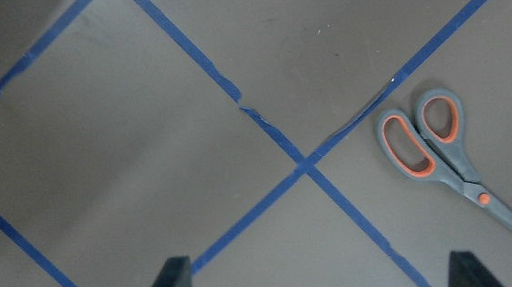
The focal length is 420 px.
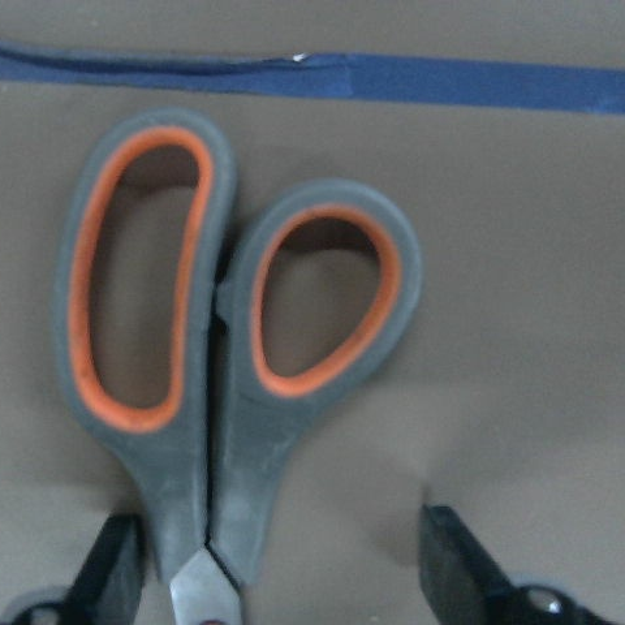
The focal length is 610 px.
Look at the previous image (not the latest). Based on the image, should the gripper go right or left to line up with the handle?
Right.
